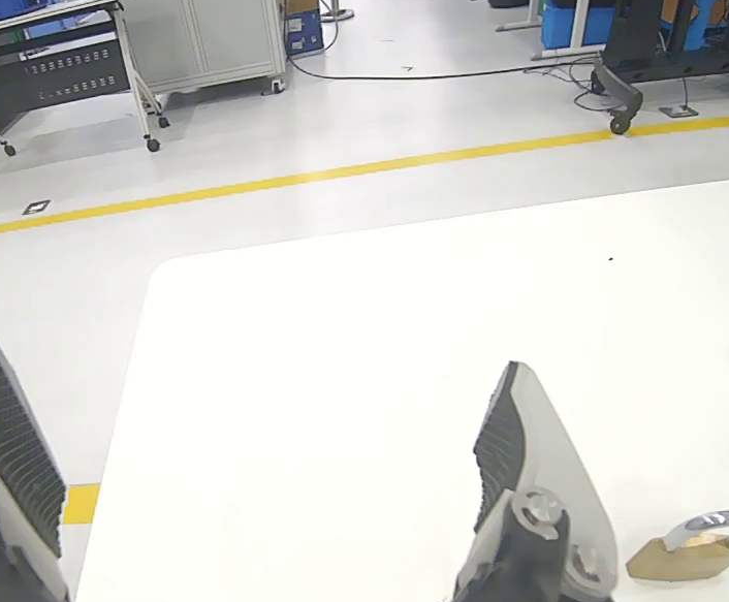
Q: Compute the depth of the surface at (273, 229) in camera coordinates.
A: ~182.4 cm
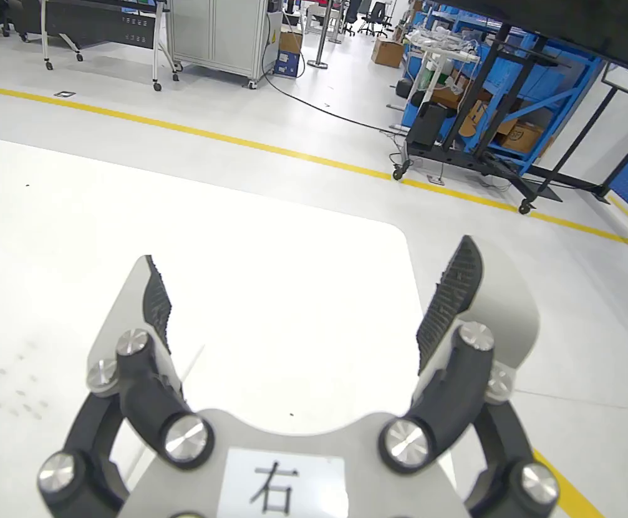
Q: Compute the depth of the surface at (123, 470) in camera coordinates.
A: ~21.4 cm
